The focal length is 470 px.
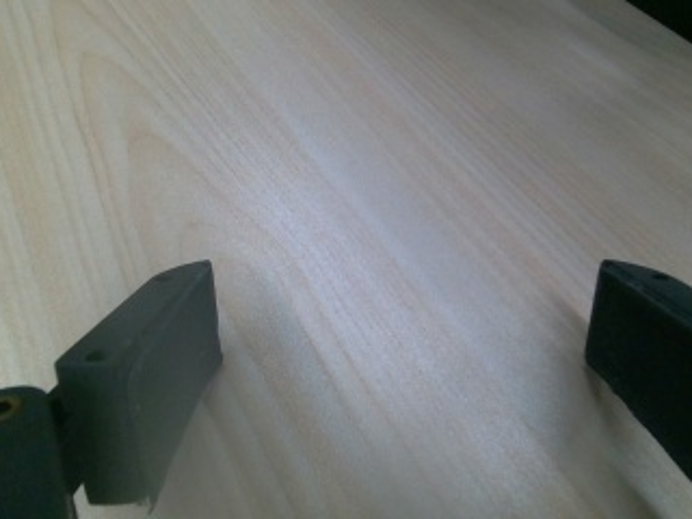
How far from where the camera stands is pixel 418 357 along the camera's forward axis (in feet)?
0.33

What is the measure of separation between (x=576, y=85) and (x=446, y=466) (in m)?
0.12

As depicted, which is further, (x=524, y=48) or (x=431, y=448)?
(x=524, y=48)

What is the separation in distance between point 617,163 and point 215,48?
12.7cm

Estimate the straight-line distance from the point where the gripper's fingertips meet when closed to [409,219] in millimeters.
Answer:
18

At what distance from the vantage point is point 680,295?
0.07 meters

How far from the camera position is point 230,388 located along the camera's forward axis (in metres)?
0.10

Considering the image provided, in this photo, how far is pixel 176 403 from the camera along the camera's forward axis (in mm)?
73

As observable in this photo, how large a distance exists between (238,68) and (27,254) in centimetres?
8.0

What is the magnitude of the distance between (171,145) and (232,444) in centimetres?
8.4

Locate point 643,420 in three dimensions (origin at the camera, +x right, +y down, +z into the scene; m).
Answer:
(0.049, 0.026, 0.075)

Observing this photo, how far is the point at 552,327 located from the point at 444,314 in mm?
24

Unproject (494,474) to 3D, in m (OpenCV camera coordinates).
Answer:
(0.029, 0.042, 0.090)

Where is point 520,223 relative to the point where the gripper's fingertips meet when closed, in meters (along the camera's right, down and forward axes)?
(0.031, -0.015, 0.004)

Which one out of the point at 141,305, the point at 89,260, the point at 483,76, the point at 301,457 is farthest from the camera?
the point at 483,76

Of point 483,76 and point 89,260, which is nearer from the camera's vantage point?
point 89,260

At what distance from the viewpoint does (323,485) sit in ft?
0.30

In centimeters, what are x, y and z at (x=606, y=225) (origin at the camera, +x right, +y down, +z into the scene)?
(6.5, -0.8, 11.5)

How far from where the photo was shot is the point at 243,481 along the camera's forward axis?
3.61 inches

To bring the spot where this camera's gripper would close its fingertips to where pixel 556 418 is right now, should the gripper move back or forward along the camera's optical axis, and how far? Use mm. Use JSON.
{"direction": "back", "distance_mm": 18}

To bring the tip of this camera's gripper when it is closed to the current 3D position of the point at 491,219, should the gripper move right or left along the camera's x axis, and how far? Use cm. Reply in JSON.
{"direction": "right", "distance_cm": 2.5}

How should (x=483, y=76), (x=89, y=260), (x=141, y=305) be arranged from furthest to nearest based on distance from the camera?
(x=483, y=76) > (x=89, y=260) > (x=141, y=305)

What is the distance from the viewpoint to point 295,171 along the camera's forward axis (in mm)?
127

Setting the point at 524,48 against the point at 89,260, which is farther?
the point at 524,48

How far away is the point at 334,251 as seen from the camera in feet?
0.38

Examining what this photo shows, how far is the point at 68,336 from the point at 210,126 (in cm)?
6.7

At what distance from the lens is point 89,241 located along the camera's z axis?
12.0 cm
